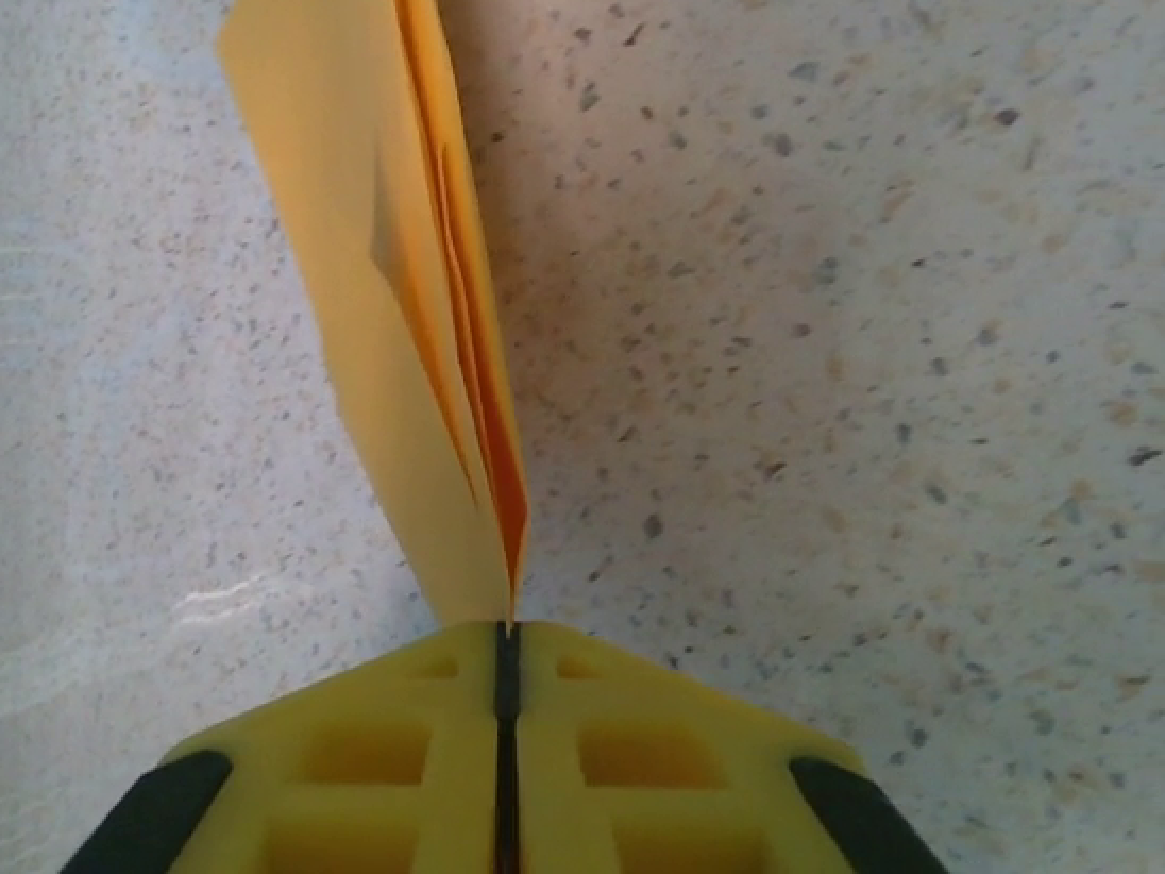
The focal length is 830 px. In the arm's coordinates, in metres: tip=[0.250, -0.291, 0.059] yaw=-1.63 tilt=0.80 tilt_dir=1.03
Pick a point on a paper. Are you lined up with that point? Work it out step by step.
Paper: pixel (334, 54)
Spot straight below the gripper: (723, 552)
Error right in the picture ~ -0.083 m
Error up in the picture ~ 0.086 m
Picture right, in the arm's axes = (cos(yaw), sin(yaw)) = (cos(-1.63), sin(-1.63)) = (-0.059, -0.998)
Picture up, in the arm's axes = (-sin(yaw), cos(yaw)) = (0.998, -0.059)
Move = error right * picture right + error up * picture up = -0.083 * (-0.059, -0.998) + 0.086 * (0.998, -0.059) = (0.091, 0.078) m
Goal = tip + move = (0.250, -0.291) + (0.091, 0.078) = (0.341, -0.213) m
Length of the move = sqrt(0.091**2 + 0.078**2) = 0.120 m
Lined up (within 0.02 m)? 0.120 >= 0.02, so no
